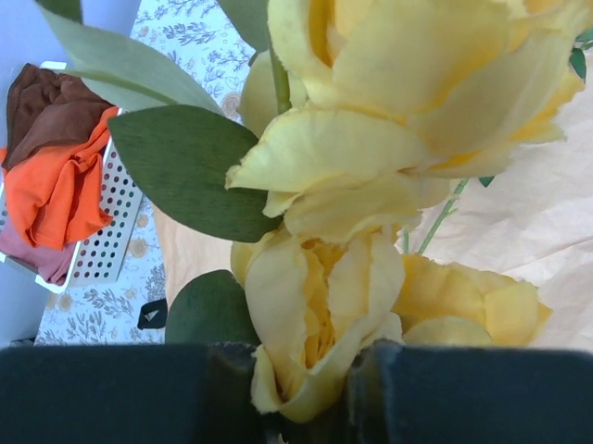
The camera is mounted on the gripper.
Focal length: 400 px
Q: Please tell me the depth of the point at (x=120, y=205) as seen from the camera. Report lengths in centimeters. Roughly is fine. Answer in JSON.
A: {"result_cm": 55}
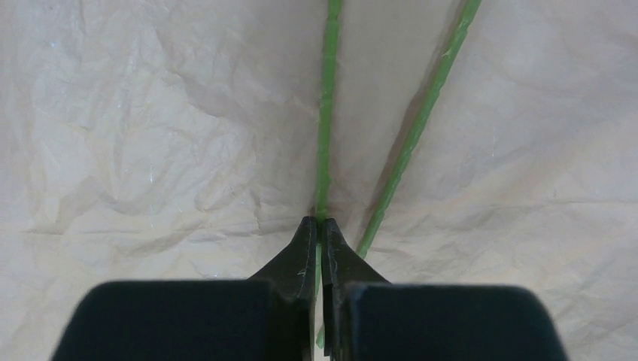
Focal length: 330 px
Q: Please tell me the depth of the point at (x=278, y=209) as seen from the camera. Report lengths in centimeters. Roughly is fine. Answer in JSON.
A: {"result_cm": 15}
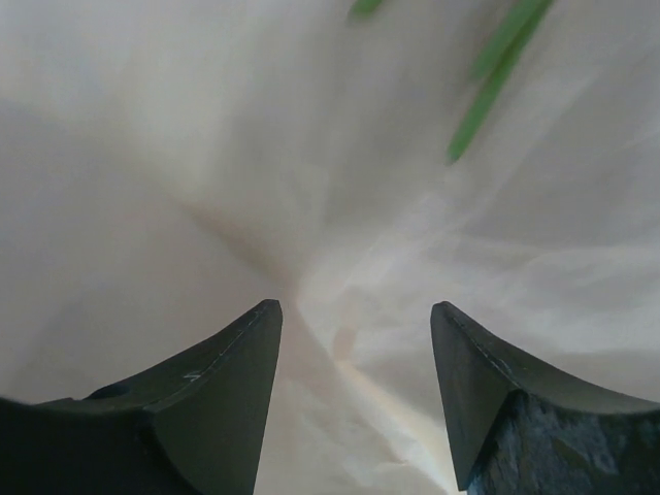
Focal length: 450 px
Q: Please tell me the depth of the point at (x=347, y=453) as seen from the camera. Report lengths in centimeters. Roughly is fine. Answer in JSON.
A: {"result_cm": 22}
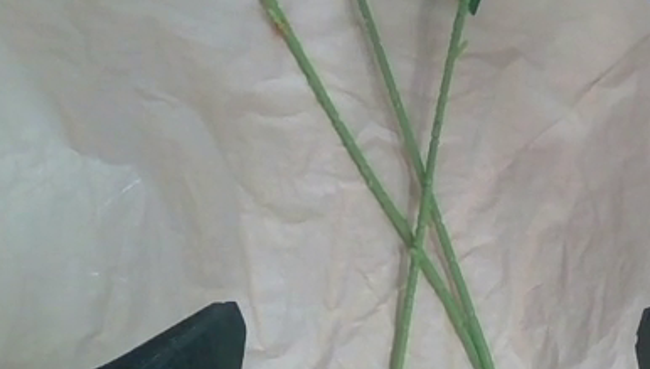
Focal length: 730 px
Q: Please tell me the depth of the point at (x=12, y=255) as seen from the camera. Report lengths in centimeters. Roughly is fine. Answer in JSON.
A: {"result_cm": 32}
